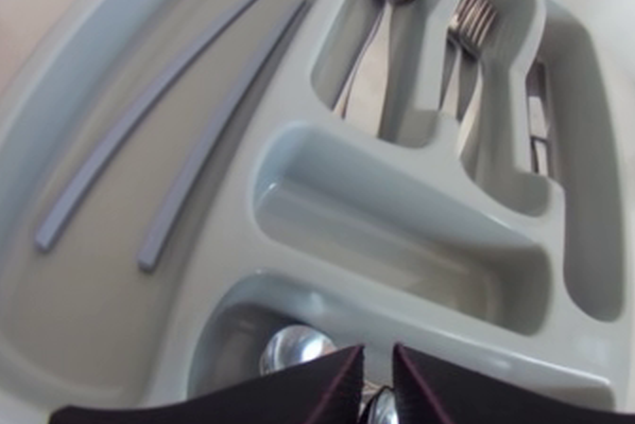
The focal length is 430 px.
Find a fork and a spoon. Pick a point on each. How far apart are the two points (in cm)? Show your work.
Fork: pixel (477, 17), depth ≈ 28.2 cm
Spoon: pixel (291, 349), depth ≈ 13.8 cm
Gap in the image plane ≈ 22.4 cm
Depth gap = 28.2 − 13.8 = 14.4 cm
Total distance = √(gap in the image plane² + depth gap²) = √(22.4² + 14.4²) = 26.6 cm
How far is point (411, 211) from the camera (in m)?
0.164
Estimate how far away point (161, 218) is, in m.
0.142
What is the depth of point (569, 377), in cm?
16.8
